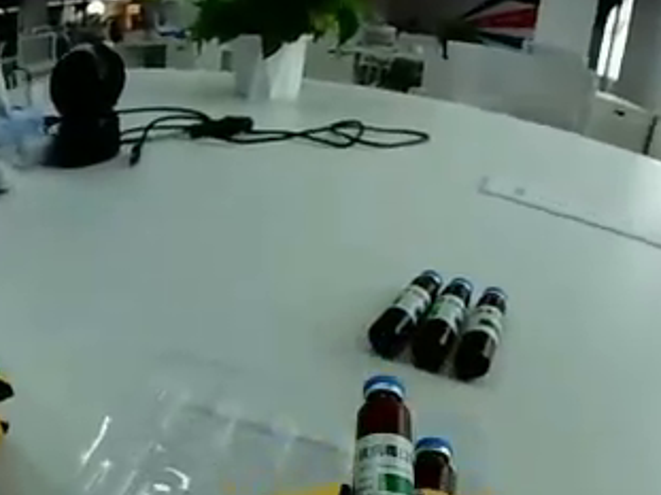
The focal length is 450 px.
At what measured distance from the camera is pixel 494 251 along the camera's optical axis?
33.2cm

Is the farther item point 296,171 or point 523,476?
point 296,171

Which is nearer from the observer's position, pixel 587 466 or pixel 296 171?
pixel 587 466

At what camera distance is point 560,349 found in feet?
0.751

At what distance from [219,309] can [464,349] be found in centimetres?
13.5

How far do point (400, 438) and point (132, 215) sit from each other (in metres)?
0.316

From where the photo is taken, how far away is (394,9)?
547.1cm

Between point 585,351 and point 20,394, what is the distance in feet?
1.010

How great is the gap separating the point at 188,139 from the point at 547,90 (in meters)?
1.119

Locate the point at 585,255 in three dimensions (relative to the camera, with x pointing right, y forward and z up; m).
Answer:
(0.215, 0.338, -0.005)

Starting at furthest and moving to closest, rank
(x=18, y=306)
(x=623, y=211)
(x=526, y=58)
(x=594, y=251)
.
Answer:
(x=526, y=58) → (x=623, y=211) → (x=594, y=251) → (x=18, y=306)

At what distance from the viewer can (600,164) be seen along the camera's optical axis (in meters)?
0.654

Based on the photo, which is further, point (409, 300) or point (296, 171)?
point (296, 171)

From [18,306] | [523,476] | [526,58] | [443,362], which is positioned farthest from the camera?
[526,58]

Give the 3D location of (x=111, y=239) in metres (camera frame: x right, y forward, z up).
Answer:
(-0.168, 0.316, 0.008)

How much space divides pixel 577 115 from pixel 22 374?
4.690 ft

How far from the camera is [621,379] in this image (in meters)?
0.204

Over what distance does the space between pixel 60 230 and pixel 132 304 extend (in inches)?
5.53

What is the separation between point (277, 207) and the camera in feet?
1.241

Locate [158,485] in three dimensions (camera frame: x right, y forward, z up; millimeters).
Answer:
(-69, 145, -88)

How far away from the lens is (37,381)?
0.184 metres

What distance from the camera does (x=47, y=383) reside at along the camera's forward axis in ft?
0.603

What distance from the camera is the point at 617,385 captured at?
0.200 meters
